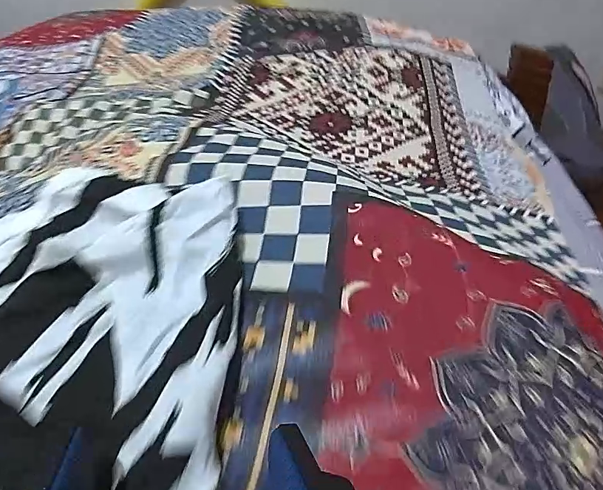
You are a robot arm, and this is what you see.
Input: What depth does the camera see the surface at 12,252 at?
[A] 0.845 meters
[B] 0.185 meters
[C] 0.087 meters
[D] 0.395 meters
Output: B
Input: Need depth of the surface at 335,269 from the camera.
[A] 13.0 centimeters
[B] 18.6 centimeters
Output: B
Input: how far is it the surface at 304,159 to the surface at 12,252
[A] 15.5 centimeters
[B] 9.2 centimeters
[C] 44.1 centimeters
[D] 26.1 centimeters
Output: A
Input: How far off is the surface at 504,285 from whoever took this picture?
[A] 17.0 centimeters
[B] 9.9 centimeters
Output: A
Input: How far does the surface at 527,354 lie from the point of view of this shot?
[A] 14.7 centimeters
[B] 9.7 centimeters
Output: A
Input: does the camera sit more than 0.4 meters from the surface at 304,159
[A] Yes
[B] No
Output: B
